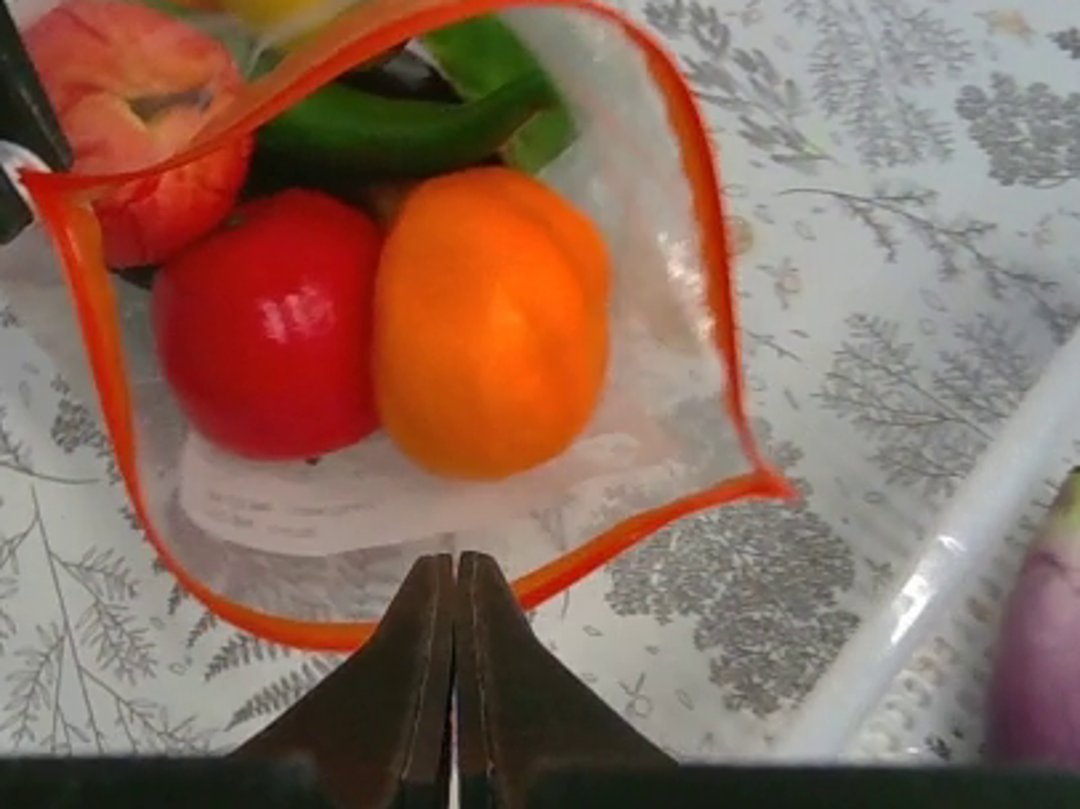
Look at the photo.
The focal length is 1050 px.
Cutting the photo along a vertical line between the red apple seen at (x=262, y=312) and the orange fruit seen at (x=498, y=272), which half, left or right, would the red apple end up in? left
If my eyes are on the purple eggplant and I'm where the camera is, should I glance right or left to spot the orange fruit seen at (x=498, y=272)? left
With zero at the image's left edge, would a horizontal ruler reading at the red apple exceed one at the purple eggplant? no
If the photo is trimmed a little at a time from the bottom, which of the red apple or the purple eggplant gets cut off first? the purple eggplant
